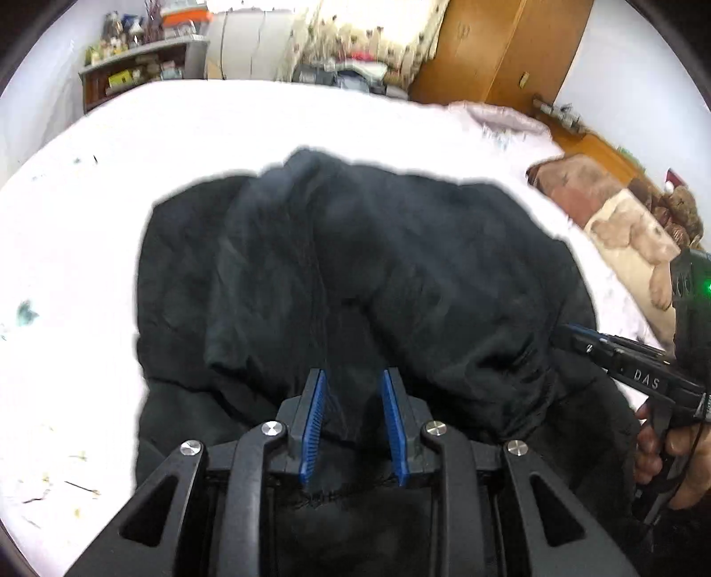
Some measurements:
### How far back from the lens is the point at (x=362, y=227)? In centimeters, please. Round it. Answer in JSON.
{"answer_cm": 14}

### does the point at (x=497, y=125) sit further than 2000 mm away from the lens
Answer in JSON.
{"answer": false}

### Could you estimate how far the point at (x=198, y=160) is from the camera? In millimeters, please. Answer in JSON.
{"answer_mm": 264}

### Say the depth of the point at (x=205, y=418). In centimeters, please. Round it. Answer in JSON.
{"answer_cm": 11}

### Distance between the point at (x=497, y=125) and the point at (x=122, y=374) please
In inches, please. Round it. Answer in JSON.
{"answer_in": 53}

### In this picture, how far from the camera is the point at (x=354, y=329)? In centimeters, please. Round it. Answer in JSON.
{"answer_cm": 14}

